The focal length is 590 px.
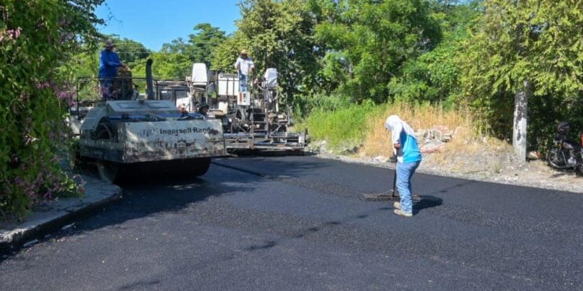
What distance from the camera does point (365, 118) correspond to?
680 inches

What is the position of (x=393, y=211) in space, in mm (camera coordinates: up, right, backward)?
(-868, 1329, -7656)

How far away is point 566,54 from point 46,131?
8501 millimetres

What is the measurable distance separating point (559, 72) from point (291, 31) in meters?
14.8

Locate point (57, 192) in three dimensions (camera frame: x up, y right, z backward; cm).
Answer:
(-62, -308, -766)

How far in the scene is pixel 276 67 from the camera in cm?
2423

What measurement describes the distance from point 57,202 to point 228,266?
10.9ft

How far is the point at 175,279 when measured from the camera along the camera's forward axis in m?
4.80

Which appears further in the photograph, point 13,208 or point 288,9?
point 288,9

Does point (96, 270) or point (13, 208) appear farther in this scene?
point (13, 208)

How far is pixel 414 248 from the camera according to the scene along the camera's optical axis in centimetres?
587

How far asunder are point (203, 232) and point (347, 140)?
10.9 meters

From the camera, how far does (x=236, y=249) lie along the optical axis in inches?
227

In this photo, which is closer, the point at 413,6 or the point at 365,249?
the point at 365,249

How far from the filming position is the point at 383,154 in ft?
49.3

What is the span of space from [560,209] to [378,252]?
3620mm

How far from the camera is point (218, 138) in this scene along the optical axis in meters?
9.90

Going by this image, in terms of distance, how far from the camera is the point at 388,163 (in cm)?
1385

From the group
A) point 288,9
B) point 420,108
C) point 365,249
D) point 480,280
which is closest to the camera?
point 480,280

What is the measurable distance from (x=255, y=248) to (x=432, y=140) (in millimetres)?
9531

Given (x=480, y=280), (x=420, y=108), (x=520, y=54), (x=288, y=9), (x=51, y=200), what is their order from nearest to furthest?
1. (x=480, y=280)
2. (x=51, y=200)
3. (x=520, y=54)
4. (x=420, y=108)
5. (x=288, y=9)

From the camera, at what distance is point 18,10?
633cm

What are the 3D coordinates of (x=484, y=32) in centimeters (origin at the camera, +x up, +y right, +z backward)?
(235, 402, -1223)
